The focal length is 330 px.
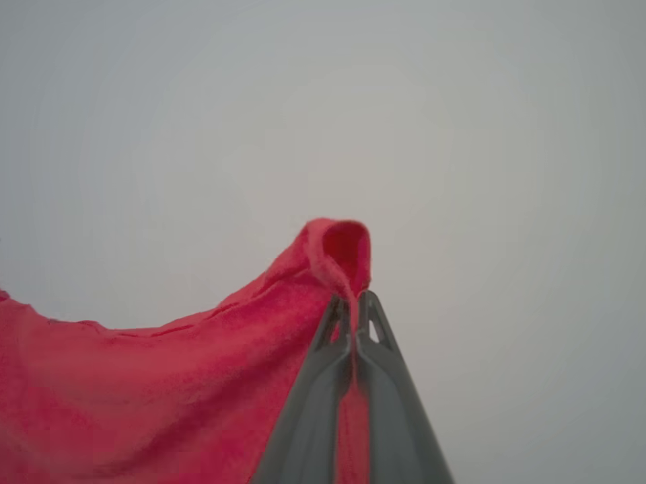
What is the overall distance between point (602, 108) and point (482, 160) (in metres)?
0.128

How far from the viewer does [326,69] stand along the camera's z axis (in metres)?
0.363

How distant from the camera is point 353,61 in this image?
35.7 centimetres

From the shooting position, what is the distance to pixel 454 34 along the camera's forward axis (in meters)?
0.337

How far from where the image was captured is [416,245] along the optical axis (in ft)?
1.237

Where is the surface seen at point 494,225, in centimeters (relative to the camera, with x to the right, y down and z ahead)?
(18.6, -1.8, 34.4)

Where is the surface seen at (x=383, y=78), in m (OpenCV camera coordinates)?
(0.066, -0.177, 0.352)

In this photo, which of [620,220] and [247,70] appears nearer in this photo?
[620,220]

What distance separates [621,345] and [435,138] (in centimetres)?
30.4

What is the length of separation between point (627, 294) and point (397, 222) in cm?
25.8

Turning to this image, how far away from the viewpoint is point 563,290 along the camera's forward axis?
0.334m

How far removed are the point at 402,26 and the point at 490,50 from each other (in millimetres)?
98

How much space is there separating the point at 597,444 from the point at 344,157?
44.4 cm

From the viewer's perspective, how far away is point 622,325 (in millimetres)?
325

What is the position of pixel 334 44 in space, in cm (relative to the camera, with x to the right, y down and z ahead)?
(1.3, -21.7, 36.0)

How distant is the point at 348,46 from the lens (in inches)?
14.07

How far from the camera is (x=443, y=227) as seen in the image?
0.361m

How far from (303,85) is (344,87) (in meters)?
0.047

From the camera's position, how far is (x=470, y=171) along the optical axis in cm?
34.5

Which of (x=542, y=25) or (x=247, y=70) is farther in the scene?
(x=247, y=70)
